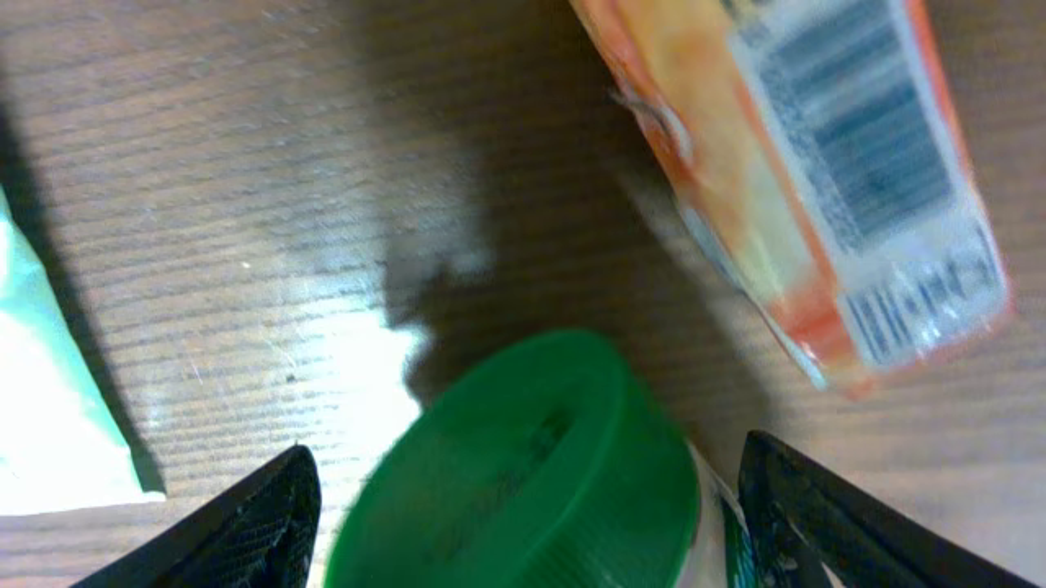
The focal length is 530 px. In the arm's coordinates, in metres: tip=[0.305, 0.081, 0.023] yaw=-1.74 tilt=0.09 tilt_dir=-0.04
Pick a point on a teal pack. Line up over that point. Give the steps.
Teal pack: pixel (67, 467)
Going straight down, the gripper lands at: (519, 385)
Error right in the image ≈ -0.116 m
Error up in the image ≈ -0.024 m
Image right, in the arm's axes = (cos(yaw), sin(yaw)) = (cos(-1.74), sin(-1.74)) = (-0.168, -0.986)
Image up, in the arm's axes = (-sin(yaw), cos(yaw)) = (0.986, -0.168)
Move = error right · image right + error up · image up = -0.116 · (-0.168, -0.986) + (-0.024) · (0.986, -0.168) = (-0.004, 0.118) m
New position = tip + move = (0.305, 0.081) + (-0.004, 0.118) = (0.301, 0.199) m
Distance to move = √((-0.004)² + 0.118²) = 0.118 m
Lined up already (within 0.02 m)? 0.118 ≥ 0.02, so no
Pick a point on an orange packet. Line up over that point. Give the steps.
Orange packet: pixel (786, 90)
Going straight down, the gripper lands at: (519, 385)
Error right in the image ≈ 0.028 m
Error up in the image ≈ 0.066 m
Image right, in the arm's axes = (cos(yaw), sin(yaw)) = (cos(-1.74), sin(-1.74)) = (-0.168, -0.986)
Image up, in the arm's axes = (-sin(yaw), cos(yaw)) = (0.986, -0.168)
Move = error right · image right + error up · image up = 0.028 · (-0.168, -0.986) + 0.066 · (0.986, -0.168) = (0.060, -0.039) m
New position = tip + move = (0.305, 0.081) + (0.060, -0.039) = (0.365, 0.042) m
Distance to move = √(0.060² + (-0.039)²) = 0.072 m
Lined up already (within 0.02 m)? 0.072 ≥ 0.02, so no
